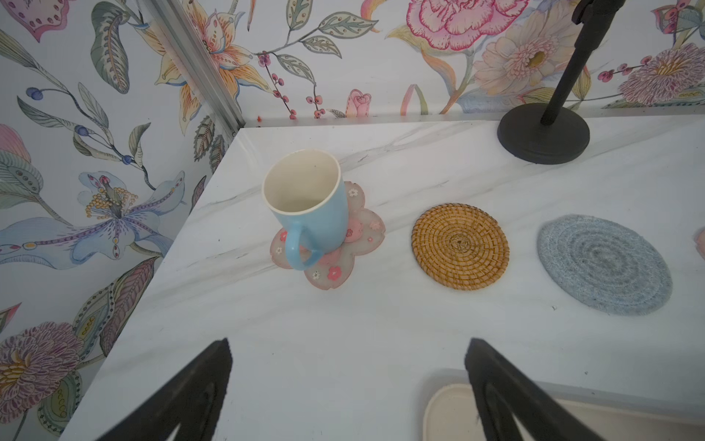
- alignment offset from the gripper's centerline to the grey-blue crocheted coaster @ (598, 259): 265 millimetres to the right, 68 millimetres down.
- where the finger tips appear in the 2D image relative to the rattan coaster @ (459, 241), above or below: Below.
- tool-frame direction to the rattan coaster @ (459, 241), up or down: Down.
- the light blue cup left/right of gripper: Left.
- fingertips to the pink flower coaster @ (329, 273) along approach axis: 181 millimetres.
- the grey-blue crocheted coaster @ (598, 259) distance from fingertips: 311 millimetres.
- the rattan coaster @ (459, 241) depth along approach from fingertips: 189 millimetres.
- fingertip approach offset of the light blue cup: 229 millimetres.
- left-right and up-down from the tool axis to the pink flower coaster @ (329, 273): 21 millimetres to the left, 109 millimetres down.
